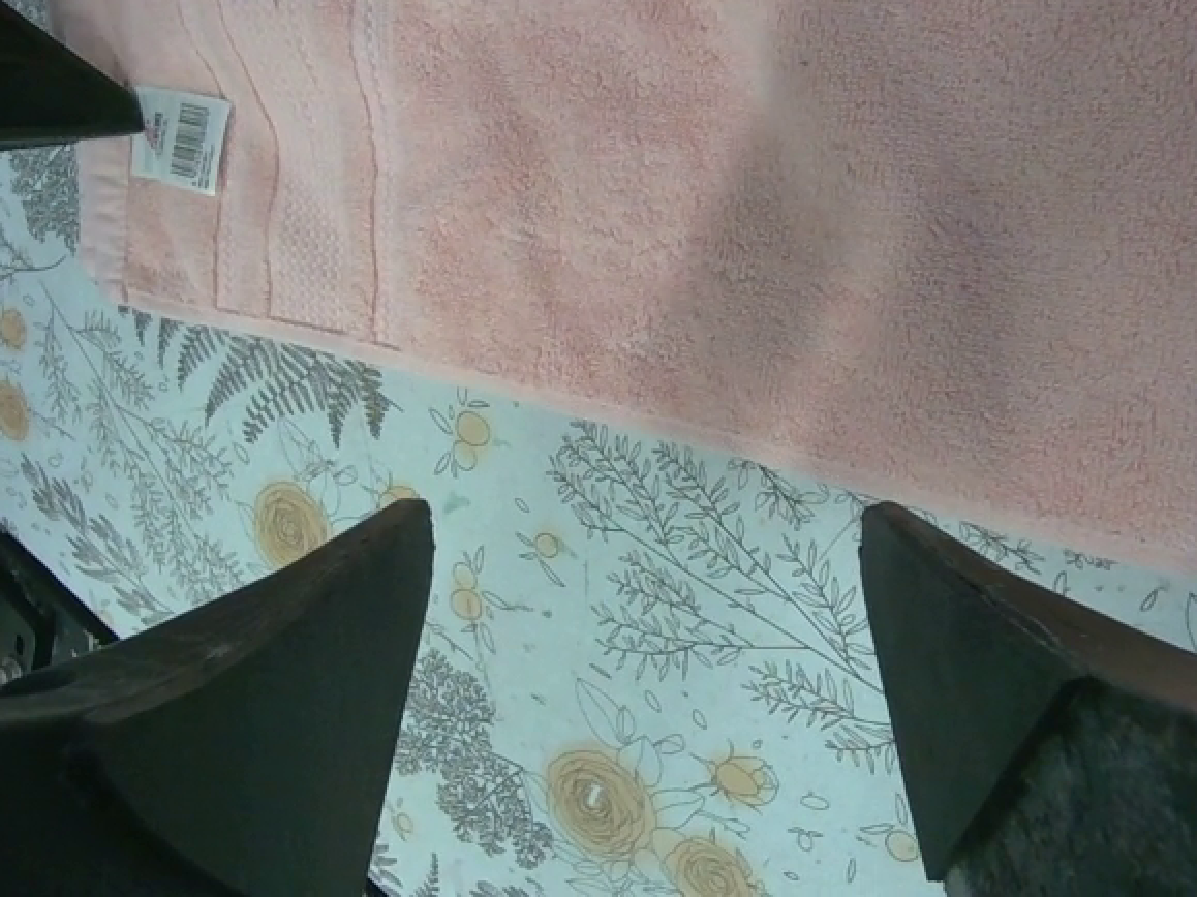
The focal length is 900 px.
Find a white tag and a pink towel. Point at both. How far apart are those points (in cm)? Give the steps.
White tag: pixel (174, 151), depth ~ 29.4 cm
Pink towel: pixel (856, 189), depth ~ 20.5 cm
Offset across the image ~ 20.8 cm
Depth offset = 29.4 - 20.5 = 8.9 cm
Straight-line distance = sqrt(offset across the image**2 + depth offset**2) = sqrt(20.8**2 + 8.9**2) = 22.6 cm
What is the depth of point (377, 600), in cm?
11.9
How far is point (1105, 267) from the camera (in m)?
0.187
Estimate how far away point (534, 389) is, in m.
0.254
